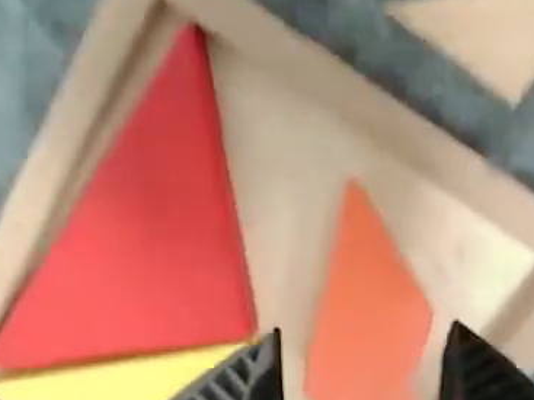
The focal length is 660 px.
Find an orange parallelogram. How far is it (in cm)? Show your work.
Position in the image: (368, 326)
Edges: (314, 327), (424, 349)
Apparent span = sqrt((424 - 314)^2 + (349 - 327)^2) = 112 px
Real span ≈ 2.6 cm
Distance = focal length * real span / apparent span = 660 * 2.6 / 112 = 15.3 cm
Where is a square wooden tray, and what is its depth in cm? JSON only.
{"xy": [326, 79], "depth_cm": 13.0}
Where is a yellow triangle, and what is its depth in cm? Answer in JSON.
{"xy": [122, 397], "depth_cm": 15.6}
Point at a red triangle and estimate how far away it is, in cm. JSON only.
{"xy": [137, 232], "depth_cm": 14.3}
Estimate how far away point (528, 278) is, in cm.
14.1
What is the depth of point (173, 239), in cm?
14.3
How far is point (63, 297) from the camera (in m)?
0.149
